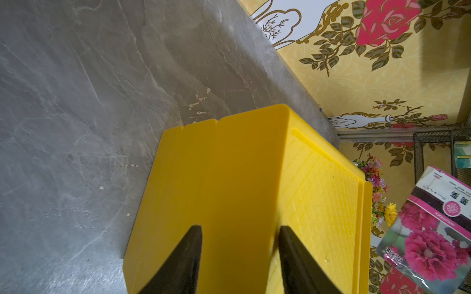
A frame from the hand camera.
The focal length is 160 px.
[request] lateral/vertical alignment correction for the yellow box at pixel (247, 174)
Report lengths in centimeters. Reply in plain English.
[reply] Needs 0.6 centimeters to the right and 2.9 centimeters up to point at the yellow box.
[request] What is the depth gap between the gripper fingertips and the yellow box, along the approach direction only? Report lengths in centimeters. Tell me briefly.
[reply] 1.7 centimeters more.
